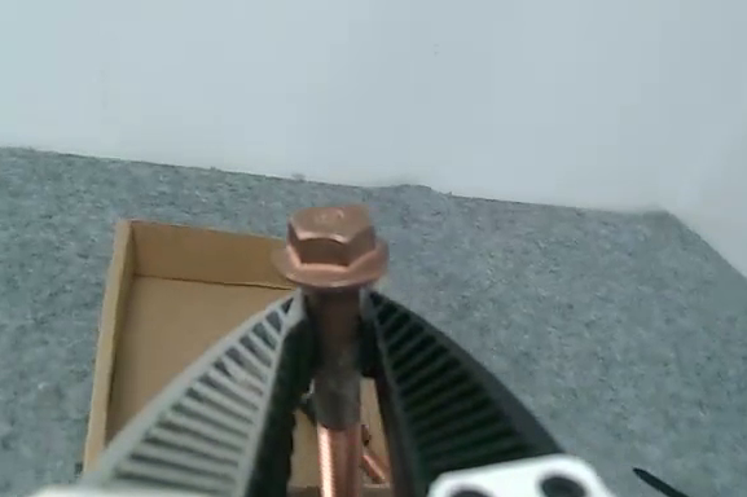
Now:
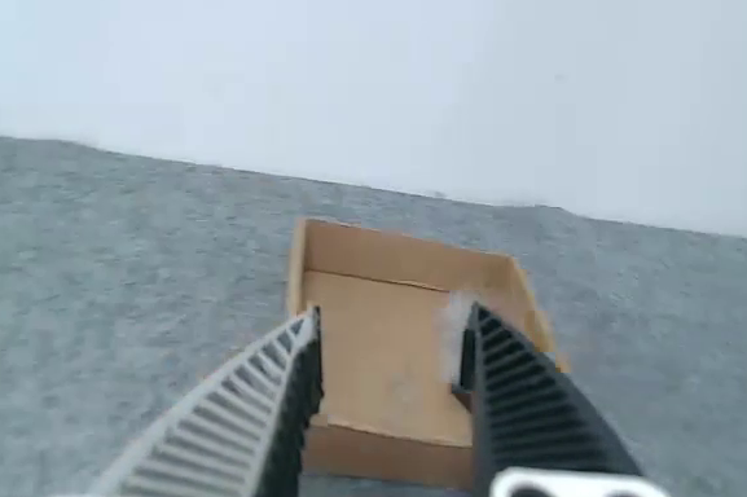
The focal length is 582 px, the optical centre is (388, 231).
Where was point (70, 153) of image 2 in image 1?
out of view
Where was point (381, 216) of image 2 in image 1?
[234, 206]
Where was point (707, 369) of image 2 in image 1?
[569, 351]
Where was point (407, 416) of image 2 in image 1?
hidden
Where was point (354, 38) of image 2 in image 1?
[190, 2]
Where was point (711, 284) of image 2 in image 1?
[575, 260]
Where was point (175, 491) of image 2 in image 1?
on the gripper
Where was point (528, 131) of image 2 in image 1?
[395, 108]
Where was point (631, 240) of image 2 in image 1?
[500, 218]
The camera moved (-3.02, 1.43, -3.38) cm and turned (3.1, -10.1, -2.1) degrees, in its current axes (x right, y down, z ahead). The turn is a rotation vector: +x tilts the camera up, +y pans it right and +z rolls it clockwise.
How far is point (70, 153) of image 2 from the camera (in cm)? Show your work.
Match in image 1: out of view, so can't triangulate
Estimated depth ≈ 44.8 cm
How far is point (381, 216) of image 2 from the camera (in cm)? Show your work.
Match in image 1: (234, 206)
Lens distortion: small
With the camera's turn undone = (234, 206) rotated by (-3.1, 10.1, 2.1) degrees = (340, 234)
Shift in x = 340 - 381 = -41 px
Pixels from centre = 340 - 388 = -48 px
Depth = (focal length · move right - pixels from centre · move ahead) / shift = (582 · (-3.02) - (-48) · (-3.38)) / (-41) = (-1757.64 - 162.24) / (-41) = -1919.88 / (-41) = 46.8 cm
